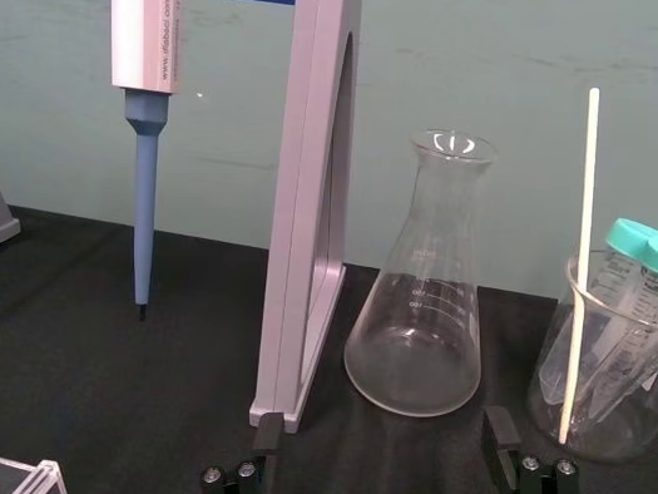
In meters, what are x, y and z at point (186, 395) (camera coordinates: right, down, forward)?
(-0.081, 0.084, 0.282)

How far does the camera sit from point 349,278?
39.6cm

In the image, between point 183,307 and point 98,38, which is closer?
point 183,307

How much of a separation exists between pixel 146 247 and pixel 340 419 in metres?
0.138

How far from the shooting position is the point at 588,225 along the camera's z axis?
257mm

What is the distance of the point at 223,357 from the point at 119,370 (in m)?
0.060

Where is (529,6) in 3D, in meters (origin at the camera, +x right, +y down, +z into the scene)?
(0.215, -0.258, 0.519)

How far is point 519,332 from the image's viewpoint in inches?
13.84

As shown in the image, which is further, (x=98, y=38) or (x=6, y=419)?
(x=98, y=38)

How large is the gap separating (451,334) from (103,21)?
24.53 inches

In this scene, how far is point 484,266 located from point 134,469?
1.761 feet

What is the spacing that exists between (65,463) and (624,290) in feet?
0.939

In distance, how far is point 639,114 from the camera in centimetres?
54.0

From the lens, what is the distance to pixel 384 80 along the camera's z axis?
591 millimetres

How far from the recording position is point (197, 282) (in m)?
0.380

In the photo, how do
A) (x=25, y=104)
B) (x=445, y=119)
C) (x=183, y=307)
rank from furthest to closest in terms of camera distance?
(x=25, y=104), (x=445, y=119), (x=183, y=307)

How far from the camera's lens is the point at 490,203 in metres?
0.629

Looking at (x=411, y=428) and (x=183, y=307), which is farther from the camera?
(x=183, y=307)

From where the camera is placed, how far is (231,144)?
682mm

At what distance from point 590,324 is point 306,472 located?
163 mm

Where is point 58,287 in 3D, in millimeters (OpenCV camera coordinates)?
(-195, 30, 364)

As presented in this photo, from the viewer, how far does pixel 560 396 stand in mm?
262

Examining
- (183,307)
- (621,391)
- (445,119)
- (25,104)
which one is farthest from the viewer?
(25,104)
